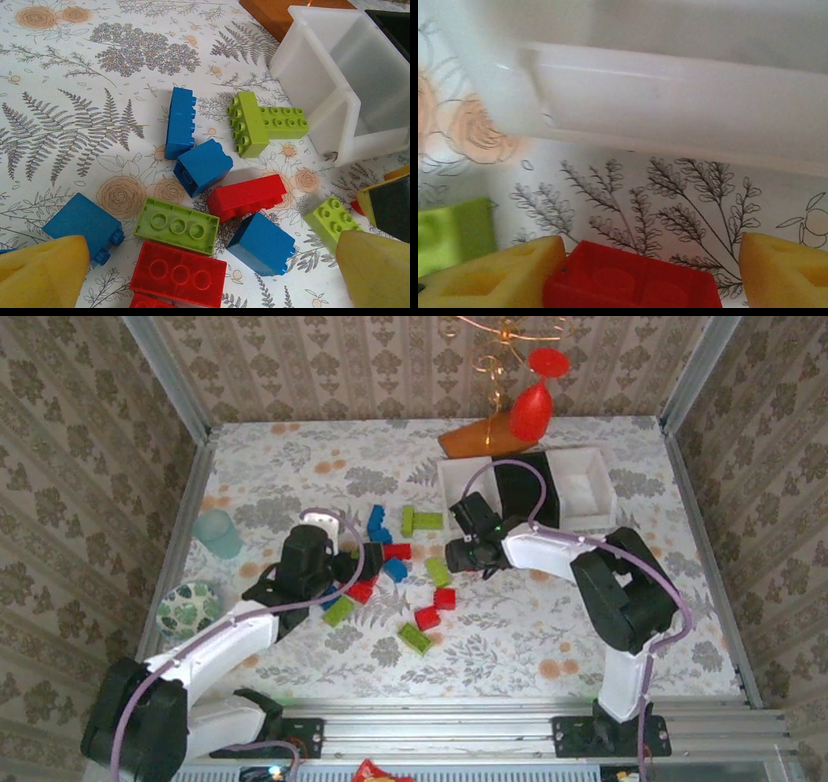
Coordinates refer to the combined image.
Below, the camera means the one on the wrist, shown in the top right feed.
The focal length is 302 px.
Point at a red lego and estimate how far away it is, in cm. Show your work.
Pixel: (631, 290)
Edge pixels: (547, 280), (714, 280)
Span in pixels = 714 - 547 = 167 px
Physical span ≈ 4.6 cm
Depth = focal length · physical span / span in pixels = 302 · 4.6 / 167 = 8.3 cm
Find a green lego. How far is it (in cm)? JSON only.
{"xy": [446, 235], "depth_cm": 9.0}
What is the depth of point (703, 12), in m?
0.103
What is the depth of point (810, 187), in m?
0.101
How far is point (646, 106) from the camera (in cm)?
6.5
